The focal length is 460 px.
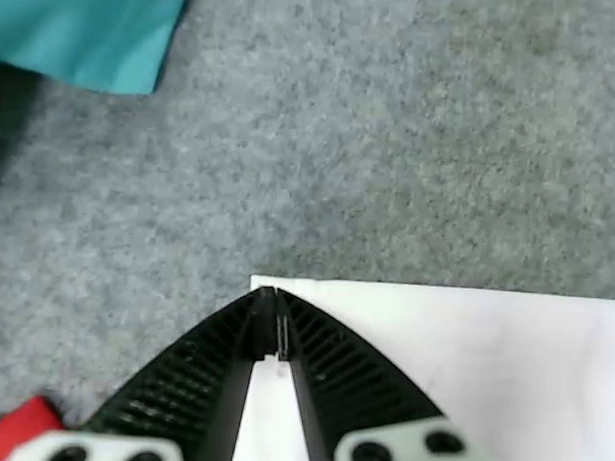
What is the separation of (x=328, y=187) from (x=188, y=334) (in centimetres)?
5.4

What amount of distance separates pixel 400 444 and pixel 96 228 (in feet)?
0.310

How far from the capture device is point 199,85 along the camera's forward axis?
0.404 feet

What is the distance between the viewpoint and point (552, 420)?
0.450ft

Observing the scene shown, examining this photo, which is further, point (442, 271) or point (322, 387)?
point (442, 271)

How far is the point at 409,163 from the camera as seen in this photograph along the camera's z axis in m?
0.129

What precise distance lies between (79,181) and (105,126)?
17mm

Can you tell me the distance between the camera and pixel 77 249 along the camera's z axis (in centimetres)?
12.5

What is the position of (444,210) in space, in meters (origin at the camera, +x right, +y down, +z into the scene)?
(0.038, -0.006, 0.131)

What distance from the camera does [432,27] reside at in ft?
0.414

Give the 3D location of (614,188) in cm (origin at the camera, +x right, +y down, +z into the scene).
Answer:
(8.7, -1.2, 13.3)

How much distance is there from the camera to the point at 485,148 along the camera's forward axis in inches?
5.12

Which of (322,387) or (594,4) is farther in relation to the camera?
(594,4)

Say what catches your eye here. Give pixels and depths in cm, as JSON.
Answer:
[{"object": "white shirt", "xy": [467, 373], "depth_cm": 13.4}]

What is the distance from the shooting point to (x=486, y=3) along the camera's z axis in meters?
0.127

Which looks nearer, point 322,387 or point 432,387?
point 322,387

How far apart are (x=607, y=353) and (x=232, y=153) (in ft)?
0.400

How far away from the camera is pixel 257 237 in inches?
5.03
